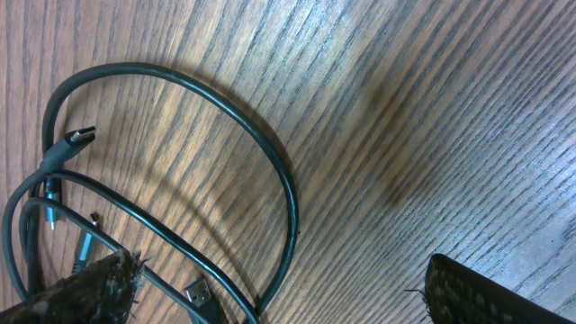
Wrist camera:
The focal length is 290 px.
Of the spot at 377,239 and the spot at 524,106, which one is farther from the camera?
Farther: the spot at 377,239
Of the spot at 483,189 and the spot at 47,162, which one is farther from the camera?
Farther: the spot at 47,162
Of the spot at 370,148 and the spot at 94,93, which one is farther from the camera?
Farther: the spot at 94,93
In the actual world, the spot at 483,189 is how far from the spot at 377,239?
I get 4.6 cm.
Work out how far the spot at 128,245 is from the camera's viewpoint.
Approximately 17.2 cm.
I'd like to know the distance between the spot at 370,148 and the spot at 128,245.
My estimate is 15.0 cm.
